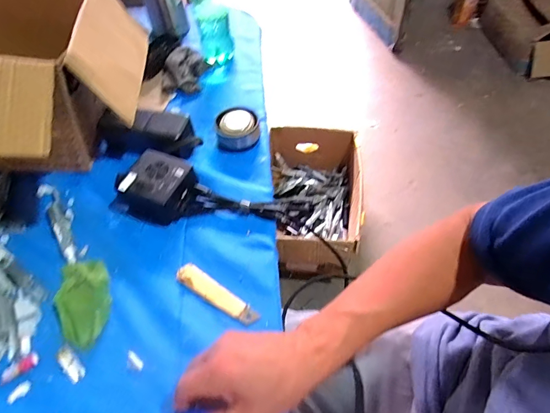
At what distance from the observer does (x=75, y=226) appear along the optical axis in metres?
0.49

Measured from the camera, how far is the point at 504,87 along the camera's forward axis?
59.90 inches

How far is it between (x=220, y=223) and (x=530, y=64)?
5.384 ft

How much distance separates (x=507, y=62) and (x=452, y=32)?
0.27 metres

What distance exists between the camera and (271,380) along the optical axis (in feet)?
1.00

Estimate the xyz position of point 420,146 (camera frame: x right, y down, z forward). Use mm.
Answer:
(537, -223, 1353)

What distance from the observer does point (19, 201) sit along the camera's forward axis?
1.799ft

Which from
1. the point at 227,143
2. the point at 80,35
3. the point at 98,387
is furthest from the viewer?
the point at 227,143

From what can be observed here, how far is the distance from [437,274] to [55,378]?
398 mm

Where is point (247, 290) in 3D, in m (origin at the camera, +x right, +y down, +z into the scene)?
(-0.031, 0.097, 0.428)

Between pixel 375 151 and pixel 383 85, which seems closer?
pixel 375 151

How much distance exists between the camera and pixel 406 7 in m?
1.56

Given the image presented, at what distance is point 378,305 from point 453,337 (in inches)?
6.62

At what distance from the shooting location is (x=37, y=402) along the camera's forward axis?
0.37 meters

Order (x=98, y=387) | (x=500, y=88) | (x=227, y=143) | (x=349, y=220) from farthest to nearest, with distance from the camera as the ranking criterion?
(x=500, y=88)
(x=349, y=220)
(x=227, y=143)
(x=98, y=387)

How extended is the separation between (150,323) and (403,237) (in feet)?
3.16

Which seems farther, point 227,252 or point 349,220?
point 349,220

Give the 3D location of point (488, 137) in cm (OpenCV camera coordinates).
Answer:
(79.6, -25.6, 135.5)

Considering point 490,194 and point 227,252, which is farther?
point 490,194

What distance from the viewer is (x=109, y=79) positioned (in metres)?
0.48

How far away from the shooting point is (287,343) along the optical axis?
1.091 ft

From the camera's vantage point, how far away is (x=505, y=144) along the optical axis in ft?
4.37

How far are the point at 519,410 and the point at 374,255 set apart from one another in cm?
88.7
